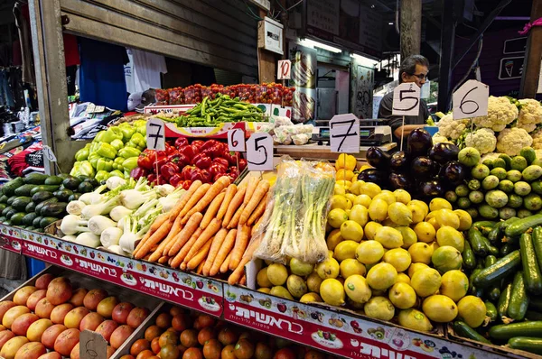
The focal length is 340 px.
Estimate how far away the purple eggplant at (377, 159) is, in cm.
199.9
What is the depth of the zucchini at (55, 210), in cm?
255.6
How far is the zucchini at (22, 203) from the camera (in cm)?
273.0
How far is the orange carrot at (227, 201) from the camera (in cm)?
206.0
